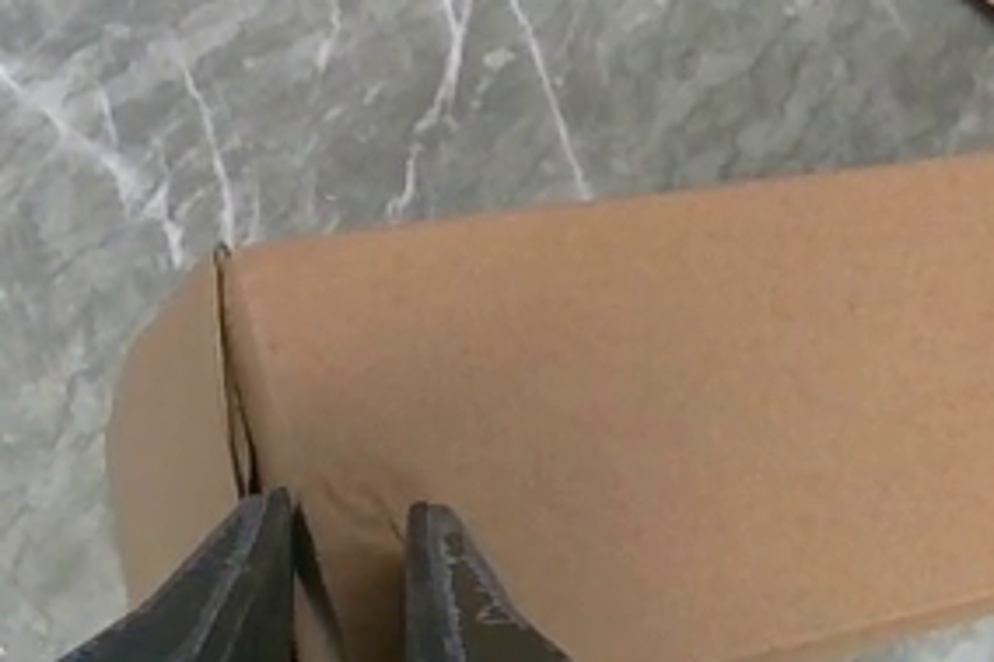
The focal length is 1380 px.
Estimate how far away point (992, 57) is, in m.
0.434
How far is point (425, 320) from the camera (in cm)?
16.2
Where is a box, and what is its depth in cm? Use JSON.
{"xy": [862, 397], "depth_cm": 17.2}
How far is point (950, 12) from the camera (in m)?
0.433
